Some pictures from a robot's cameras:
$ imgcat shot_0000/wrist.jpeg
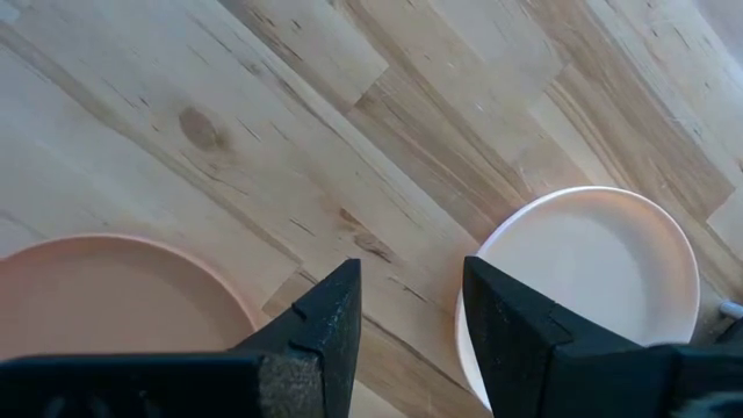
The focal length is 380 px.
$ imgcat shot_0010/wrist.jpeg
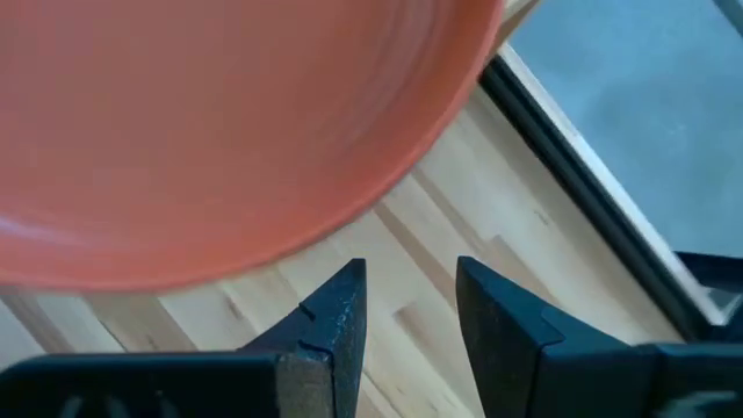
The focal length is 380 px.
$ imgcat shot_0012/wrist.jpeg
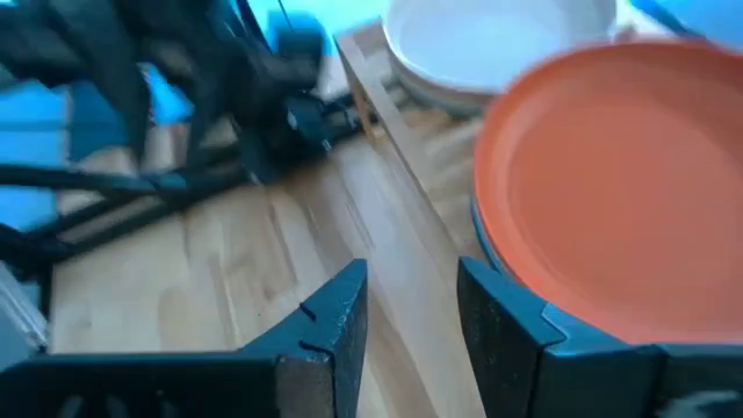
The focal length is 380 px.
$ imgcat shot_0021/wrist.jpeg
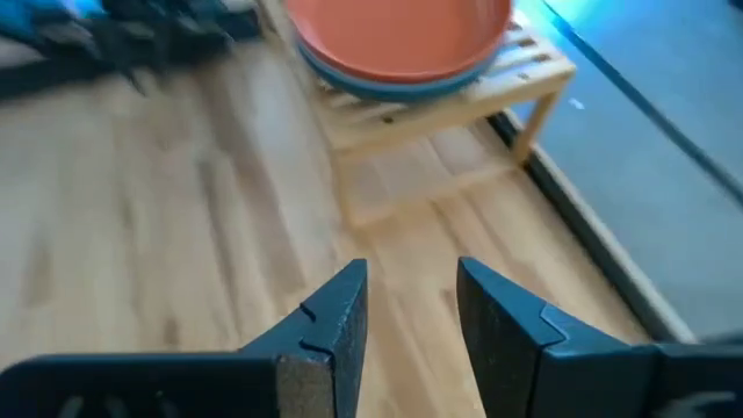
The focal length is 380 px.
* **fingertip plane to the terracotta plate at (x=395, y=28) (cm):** 28.7
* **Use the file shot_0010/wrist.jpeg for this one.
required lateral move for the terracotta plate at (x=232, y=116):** left
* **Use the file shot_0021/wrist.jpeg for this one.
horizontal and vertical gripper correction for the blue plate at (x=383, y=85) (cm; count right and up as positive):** -0.7, 4.4
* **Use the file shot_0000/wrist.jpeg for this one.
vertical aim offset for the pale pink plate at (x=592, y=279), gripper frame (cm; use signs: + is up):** -9.3
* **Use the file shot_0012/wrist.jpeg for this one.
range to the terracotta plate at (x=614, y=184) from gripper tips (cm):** 17.6
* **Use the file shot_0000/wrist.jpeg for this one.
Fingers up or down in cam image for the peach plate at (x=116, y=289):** down
